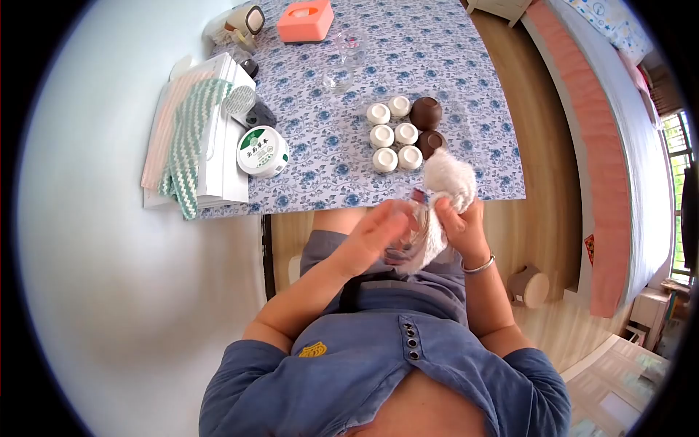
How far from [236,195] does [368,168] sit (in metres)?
0.259

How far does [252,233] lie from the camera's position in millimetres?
864

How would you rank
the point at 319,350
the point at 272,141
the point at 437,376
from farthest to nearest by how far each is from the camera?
the point at 272,141 > the point at 319,350 > the point at 437,376

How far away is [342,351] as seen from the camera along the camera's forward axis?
0.614 feet

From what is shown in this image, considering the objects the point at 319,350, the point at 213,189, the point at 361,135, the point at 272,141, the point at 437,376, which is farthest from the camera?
the point at 361,135

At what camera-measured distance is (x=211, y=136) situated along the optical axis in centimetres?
27.7

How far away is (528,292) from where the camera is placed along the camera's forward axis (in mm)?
868

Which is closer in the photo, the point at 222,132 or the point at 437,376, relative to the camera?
the point at 437,376

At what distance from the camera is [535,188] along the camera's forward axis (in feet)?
3.640

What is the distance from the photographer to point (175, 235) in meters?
0.438

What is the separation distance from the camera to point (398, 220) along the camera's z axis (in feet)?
0.803

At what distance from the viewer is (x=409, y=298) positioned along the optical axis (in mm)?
354

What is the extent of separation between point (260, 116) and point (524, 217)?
4.537 feet

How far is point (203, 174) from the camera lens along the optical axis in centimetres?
28.3

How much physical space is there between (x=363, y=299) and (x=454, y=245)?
17.6 centimetres

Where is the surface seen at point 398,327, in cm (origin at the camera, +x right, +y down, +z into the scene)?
(4.5, 12.4, 23.3)

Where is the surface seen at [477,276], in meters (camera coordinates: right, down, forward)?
(0.164, 0.079, 0.273)

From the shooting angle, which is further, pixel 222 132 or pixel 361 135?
pixel 361 135

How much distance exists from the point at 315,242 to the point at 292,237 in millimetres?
607

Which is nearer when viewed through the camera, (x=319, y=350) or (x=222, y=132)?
(x=319, y=350)

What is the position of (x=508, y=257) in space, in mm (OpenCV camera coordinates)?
(859, 221, 1068)

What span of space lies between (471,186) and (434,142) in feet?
0.594

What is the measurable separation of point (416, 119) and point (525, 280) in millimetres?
1139
